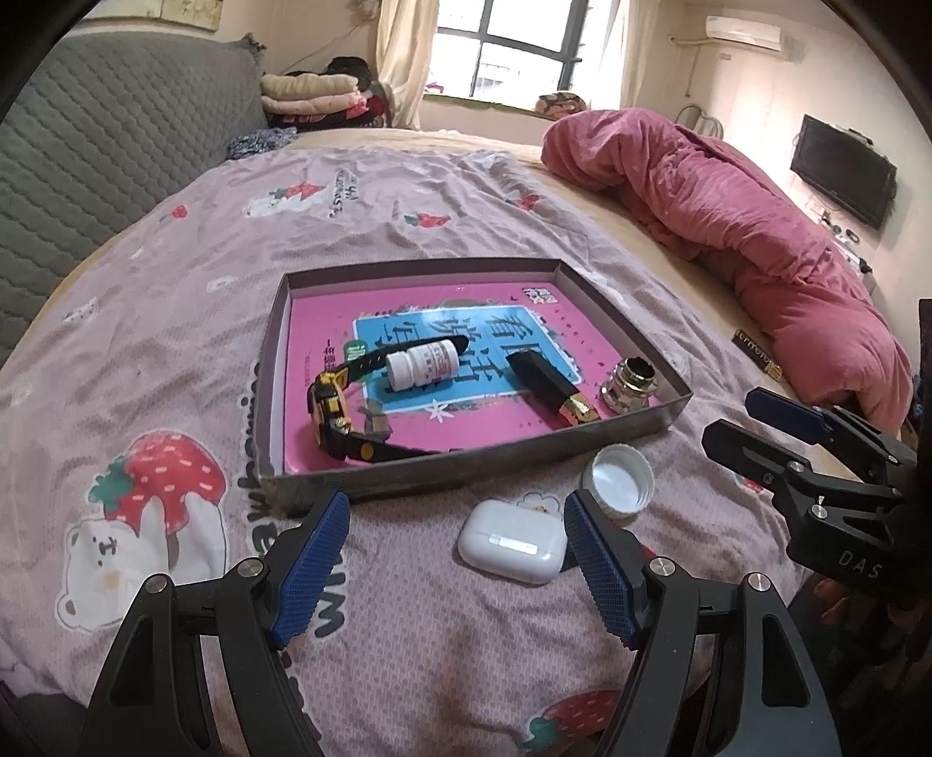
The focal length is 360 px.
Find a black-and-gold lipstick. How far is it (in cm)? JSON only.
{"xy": [551, 384], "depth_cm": 24.3}
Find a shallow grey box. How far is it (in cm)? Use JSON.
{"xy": [273, 384], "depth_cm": 22.3}
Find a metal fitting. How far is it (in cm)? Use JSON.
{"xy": [631, 384], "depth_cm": 24.4}
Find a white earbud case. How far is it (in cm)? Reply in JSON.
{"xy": [513, 541], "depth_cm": 18.1}
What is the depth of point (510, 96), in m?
2.471
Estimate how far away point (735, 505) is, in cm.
22.0
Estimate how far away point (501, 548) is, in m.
0.178
